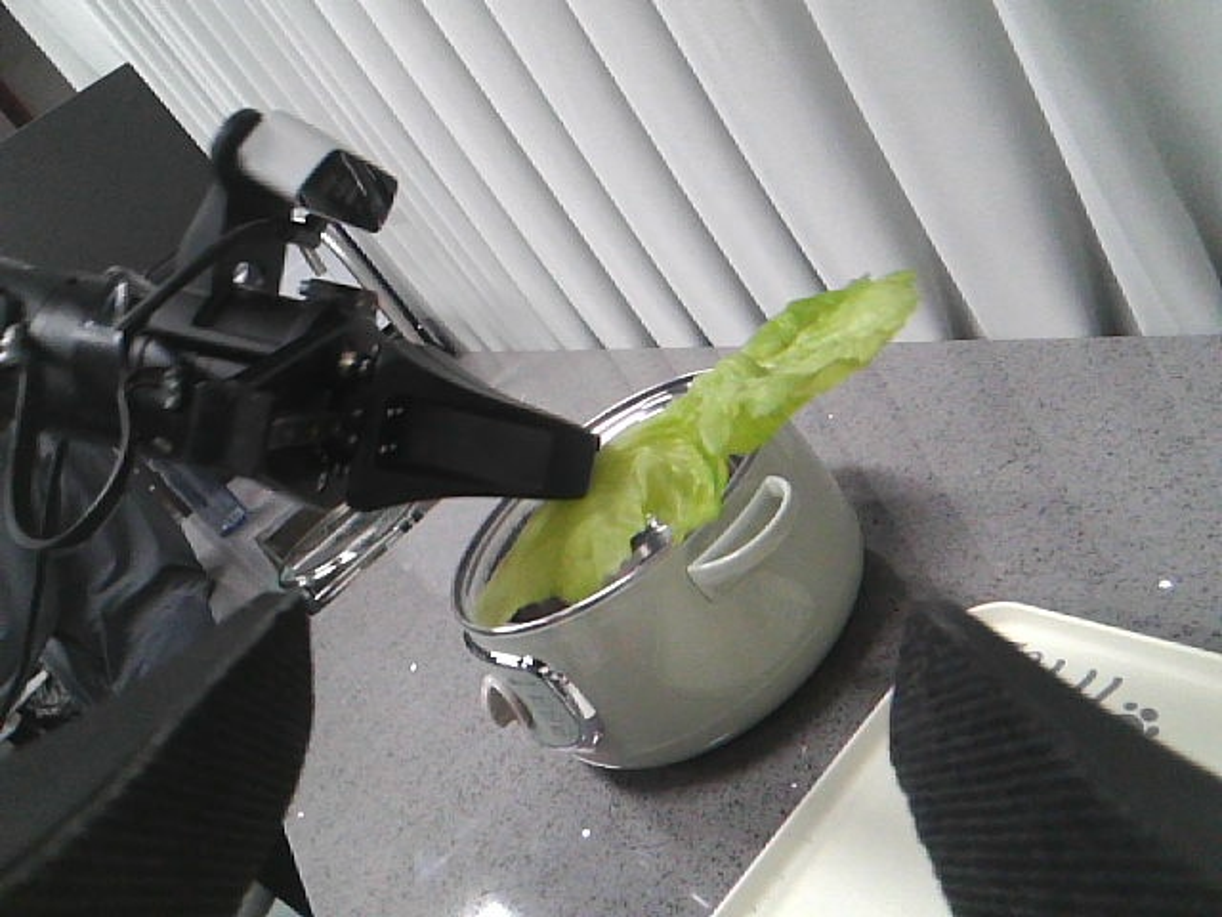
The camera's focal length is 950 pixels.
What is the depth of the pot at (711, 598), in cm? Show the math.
Real size ≈ 22.7 cm
Opposite edges: (480, 660), (862, 558)
Size in pixels = sqrt((862 - 480)^2 + (660 - 558)^2) = 395 px
Distance from the camera = focal length * real size / size in pixels = 950 * 22.7 / 395 = 54.6 cm
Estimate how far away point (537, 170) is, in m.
1.058
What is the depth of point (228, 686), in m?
0.094
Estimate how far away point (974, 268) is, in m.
0.711
